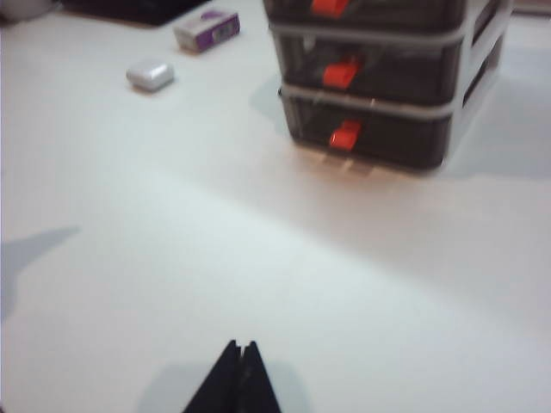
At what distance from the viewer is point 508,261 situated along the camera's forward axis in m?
0.224

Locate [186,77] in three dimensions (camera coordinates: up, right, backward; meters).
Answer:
(0.156, -0.114, -0.477)

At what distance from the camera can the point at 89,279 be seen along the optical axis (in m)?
0.273

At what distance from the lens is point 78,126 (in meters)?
0.438

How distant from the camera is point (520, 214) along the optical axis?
245 mm

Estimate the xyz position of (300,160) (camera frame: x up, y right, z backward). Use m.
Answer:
(0.037, 0.017, -0.324)

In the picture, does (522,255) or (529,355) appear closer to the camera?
(529,355)

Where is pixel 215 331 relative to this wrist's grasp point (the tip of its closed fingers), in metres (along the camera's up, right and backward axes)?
(-0.036, -0.028, -0.130)

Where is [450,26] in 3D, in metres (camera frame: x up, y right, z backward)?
(0.096, 0.091, -0.211)

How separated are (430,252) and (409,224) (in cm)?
2.5

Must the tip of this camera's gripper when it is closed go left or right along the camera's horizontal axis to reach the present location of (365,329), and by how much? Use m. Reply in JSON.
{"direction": "right", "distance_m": 0.055}

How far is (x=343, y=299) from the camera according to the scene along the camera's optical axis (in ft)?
0.741

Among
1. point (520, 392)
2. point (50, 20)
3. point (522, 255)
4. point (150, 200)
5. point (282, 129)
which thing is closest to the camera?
point (520, 392)

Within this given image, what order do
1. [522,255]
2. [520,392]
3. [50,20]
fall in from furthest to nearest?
[50,20]
[522,255]
[520,392]

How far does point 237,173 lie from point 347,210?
0.340ft

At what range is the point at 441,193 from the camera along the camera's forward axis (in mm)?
270

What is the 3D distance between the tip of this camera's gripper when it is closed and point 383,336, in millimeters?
131

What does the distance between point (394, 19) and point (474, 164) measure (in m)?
0.125

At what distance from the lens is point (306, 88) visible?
29.1 centimetres

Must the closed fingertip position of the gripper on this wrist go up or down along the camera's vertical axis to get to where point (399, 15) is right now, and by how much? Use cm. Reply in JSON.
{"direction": "up", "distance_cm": 14.1}

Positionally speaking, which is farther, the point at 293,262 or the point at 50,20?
the point at 50,20

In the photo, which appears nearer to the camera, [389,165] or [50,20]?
[389,165]

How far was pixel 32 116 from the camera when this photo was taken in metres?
0.475

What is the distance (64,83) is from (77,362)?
0.430 m

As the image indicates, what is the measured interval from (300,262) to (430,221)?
0.292 feet

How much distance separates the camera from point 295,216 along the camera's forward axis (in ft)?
0.917

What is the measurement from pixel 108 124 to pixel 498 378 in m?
0.414
